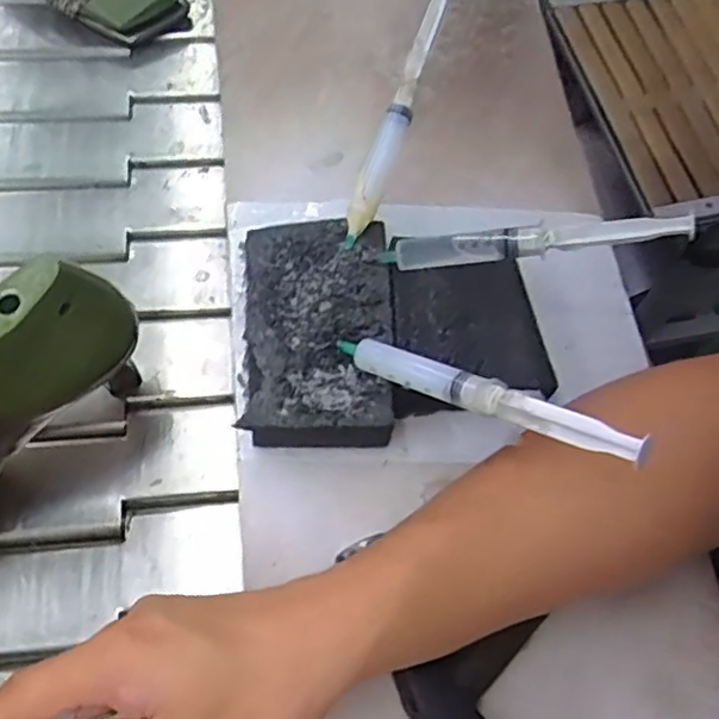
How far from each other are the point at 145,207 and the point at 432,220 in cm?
20.6

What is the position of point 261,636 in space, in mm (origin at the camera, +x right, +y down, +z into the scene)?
(-38, 107, 278)

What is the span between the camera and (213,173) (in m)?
0.529

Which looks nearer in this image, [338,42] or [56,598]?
[56,598]

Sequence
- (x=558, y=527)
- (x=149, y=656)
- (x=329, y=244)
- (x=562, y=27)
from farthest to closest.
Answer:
(x=562, y=27), (x=329, y=244), (x=558, y=527), (x=149, y=656)

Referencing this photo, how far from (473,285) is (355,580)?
0.187 metres

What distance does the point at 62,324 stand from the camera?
0.352m

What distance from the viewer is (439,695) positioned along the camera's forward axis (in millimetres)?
336

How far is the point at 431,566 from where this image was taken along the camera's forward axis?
295mm

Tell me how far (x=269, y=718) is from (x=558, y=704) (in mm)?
161

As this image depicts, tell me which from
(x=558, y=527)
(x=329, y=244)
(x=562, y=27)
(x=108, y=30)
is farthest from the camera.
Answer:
(x=562, y=27)

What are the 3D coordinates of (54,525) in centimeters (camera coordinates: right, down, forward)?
(-18.1, 9.9, 42.9)

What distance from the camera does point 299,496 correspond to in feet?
1.272

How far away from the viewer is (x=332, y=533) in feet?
1.251

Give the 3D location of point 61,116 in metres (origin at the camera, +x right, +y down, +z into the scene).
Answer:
(-0.228, -0.186, 0.551)

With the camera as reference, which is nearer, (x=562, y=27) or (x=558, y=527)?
(x=558, y=527)

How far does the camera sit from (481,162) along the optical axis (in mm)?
498

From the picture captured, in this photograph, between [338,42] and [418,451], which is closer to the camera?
[418,451]

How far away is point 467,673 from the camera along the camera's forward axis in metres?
0.342

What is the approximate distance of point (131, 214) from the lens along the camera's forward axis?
1.681 feet

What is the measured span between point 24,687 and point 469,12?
0.517 m

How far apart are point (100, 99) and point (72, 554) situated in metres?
0.345

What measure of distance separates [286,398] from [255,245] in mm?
95
